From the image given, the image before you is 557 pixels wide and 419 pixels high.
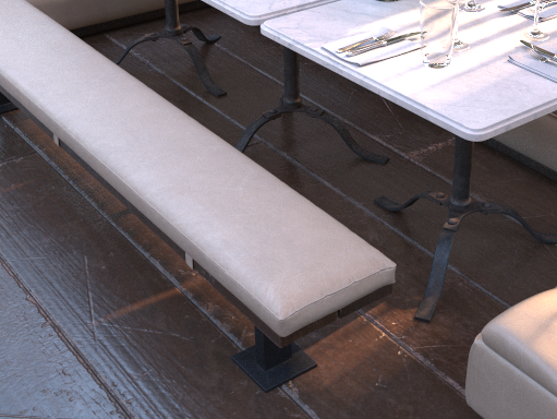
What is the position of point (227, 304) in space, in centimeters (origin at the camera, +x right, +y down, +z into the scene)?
(-13, 25, 259)

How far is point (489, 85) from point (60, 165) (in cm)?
164

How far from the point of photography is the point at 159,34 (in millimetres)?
3839

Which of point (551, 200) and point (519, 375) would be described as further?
point (551, 200)

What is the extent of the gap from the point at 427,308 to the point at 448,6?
802mm

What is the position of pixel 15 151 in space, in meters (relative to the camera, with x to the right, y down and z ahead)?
(-0.88, -0.20, 3.35)

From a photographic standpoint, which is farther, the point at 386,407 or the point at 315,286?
the point at 386,407

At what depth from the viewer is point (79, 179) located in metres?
3.17

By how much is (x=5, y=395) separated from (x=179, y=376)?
395mm

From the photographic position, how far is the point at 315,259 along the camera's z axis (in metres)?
2.07

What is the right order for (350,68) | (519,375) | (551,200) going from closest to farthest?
1. (519,375)
2. (350,68)
3. (551,200)

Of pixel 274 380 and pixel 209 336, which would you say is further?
pixel 209 336

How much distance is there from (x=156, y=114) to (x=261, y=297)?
0.86 metres

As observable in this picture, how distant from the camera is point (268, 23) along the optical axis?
8.15ft

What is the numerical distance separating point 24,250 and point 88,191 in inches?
13.4

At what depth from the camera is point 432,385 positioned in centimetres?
230

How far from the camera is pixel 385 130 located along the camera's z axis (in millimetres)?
3403

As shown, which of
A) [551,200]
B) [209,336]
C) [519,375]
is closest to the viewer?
[519,375]

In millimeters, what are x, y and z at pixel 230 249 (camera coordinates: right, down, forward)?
(-102, 84, 2113)

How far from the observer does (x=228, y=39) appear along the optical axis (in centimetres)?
415

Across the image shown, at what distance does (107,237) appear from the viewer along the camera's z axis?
114 inches

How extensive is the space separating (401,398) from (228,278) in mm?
529

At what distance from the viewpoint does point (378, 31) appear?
2.41m
